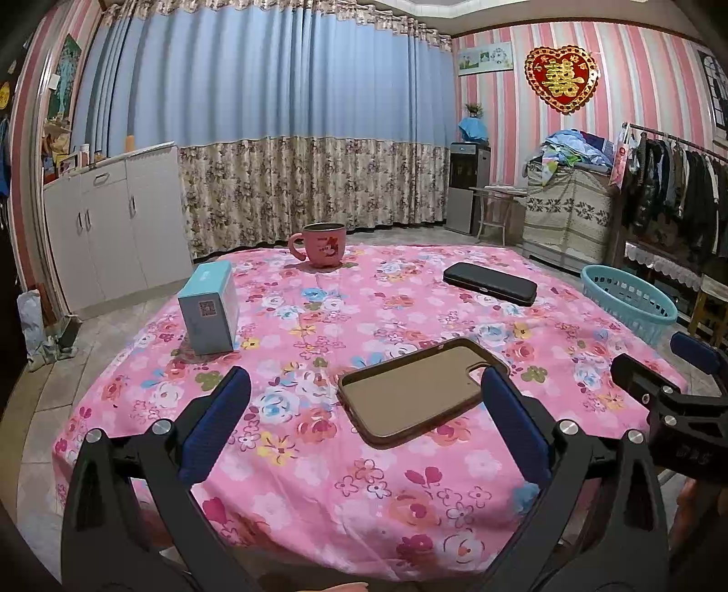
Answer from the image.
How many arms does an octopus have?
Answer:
An octopus has eight arms.
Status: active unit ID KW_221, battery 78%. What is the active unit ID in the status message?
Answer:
The active unit ID is KW_221.
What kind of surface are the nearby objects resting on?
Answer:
A table with a floral cloth
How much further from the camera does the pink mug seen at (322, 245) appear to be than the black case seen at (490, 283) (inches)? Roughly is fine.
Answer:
It's 3 inches farther away.
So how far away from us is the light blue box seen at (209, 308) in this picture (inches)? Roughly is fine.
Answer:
10 inches, roughly.
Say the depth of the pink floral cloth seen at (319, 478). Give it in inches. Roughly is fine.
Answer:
Roughly 6 inches.
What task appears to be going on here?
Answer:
A gripper seems to be getting ready to pick up or move one of the items on the table.
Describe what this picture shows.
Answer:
A gripper with dark jaws is held in front of a cloth-covered table holding a few household items, in a room with long curtains and striped walls.
